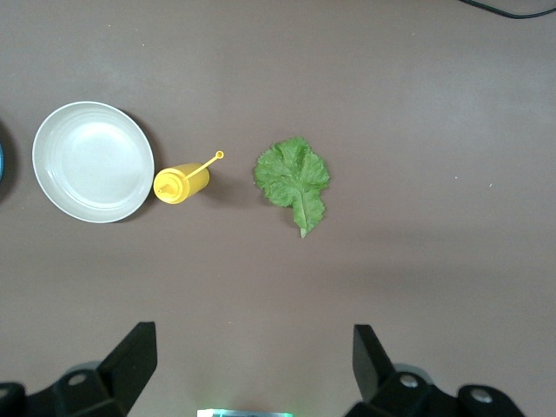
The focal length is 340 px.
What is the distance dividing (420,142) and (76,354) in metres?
0.752

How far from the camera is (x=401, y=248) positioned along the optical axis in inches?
23.95

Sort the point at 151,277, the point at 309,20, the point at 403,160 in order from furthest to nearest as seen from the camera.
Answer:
the point at 151,277, the point at 403,160, the point at 309,20

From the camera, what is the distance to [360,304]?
63.0cm

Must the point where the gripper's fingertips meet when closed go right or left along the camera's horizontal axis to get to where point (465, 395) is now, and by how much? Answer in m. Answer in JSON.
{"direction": "right", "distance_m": 0.065}

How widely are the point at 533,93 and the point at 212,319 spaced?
687 mm

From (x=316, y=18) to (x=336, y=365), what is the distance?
24.55 inches

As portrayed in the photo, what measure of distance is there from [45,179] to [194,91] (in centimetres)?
28.9

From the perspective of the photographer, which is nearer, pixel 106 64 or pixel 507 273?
pixel 106 64

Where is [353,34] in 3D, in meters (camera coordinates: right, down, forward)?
(0.117, -0.281, 0.535)

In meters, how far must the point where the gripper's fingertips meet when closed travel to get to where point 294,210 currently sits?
0.419

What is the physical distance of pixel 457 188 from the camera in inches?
23.14

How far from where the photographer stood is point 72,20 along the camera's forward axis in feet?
1.724

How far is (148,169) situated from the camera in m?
0.562

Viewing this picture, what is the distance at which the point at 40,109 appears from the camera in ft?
1.812

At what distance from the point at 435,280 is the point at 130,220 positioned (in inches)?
22.26

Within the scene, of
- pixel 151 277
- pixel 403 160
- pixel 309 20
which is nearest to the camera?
pixel 309 20

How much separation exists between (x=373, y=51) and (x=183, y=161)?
1.187 feet

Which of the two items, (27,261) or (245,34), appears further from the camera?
(27,261)

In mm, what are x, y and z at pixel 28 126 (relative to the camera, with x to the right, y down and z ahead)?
(-422, -140, 558)

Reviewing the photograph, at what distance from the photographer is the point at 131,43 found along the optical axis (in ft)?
1.749

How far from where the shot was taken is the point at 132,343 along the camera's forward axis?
0.128 metres

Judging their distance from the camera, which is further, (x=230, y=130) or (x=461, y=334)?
(x=461, y=334)

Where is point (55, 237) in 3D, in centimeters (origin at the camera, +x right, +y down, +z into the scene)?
(-40.4, 5.0, 59.8)

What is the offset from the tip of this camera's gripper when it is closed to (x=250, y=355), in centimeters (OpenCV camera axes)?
(-4.7, 22.3, 48.7)

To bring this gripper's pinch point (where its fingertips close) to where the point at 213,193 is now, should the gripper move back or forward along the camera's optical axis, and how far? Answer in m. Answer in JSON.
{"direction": "forward", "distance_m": 0.421}

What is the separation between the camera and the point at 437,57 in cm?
54.3
